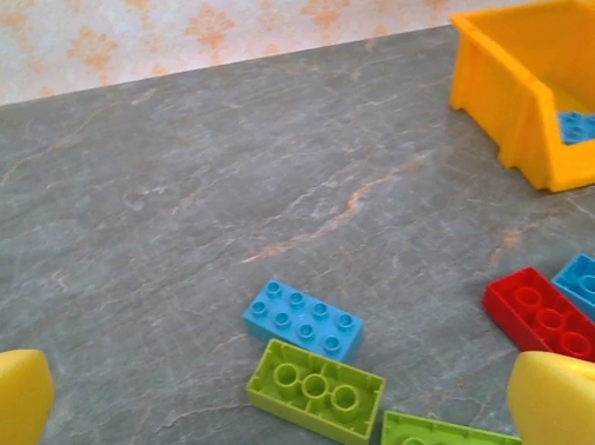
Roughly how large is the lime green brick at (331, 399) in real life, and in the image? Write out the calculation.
Physical span: about 6.4 cm
Edge pixels: (256, 371), (375, 416)
Span in pixels = sqrt((375 - 256)^2 + (416 - 371)^2) = 127 px
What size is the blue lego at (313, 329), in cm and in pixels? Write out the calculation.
Physical span: about 6.5 cm
Edge pixels: (252, 302), (356, 349)
Span in pixels = sqrt((356 - 252)^2 + (349 - 302)^2) = 114 px
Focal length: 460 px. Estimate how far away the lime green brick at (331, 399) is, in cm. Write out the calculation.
Distance = focal length * physical span / span in pixels = 460 * 6.4 / 127 = 23.2 cm
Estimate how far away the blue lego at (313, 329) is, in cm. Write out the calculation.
Distance = focal length * physical span / span in pixels = 460 * 6.5 / 114 = 26.2 cm
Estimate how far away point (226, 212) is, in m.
0.367
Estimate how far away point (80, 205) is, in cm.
39.5
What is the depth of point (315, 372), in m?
0.251
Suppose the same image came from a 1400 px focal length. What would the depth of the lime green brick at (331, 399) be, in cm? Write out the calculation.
Distance = focal length * physical span / span in pixels = 1400 * 6.4 / 127 = 70.6 cm
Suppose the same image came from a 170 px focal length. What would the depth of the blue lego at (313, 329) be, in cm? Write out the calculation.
Distance = focal length * physical span / span in pixels = 170 * 6.5 / 114 = 9.7 cm
